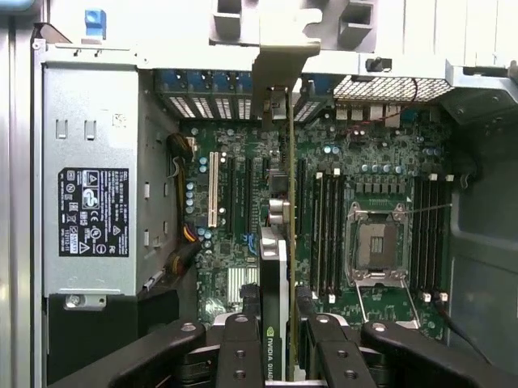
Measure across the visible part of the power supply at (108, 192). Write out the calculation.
True size ≈ 16.5 cm
Edges: (108, 294), (109, 67)
Size in the image = √((109 - 108)² + (294 - 67)²) = 227 px
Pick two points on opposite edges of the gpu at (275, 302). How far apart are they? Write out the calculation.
True size ≈ 1.1 cm
Edges: (261, 303), (288, 302)
Size in the image = √((288 - 261)² + (303 - 302)²) = 27 px
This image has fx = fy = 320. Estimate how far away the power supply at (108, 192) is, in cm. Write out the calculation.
Distance from the camera = focal length · true size / size in the image = 320 · 16.5 / 227 = 23.3 cm
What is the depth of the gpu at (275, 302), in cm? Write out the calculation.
Distance from the camera = focal length · true size / size in the image = 320 · 1.1 / 27 = 13.0 cm
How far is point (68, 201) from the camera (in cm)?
22.8
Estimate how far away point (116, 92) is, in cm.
22.8
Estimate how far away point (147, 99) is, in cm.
25.0
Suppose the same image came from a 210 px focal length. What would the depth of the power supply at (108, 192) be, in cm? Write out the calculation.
Distance from the camera = focal length · true size / size in the image = 210 · 16.5 / 227 = 15.3 cm
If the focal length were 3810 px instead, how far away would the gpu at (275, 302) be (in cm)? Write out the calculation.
Distance from the camera = focal length · true size / size in the image = 3810 · 1.1 / 27 = 155.2 cm
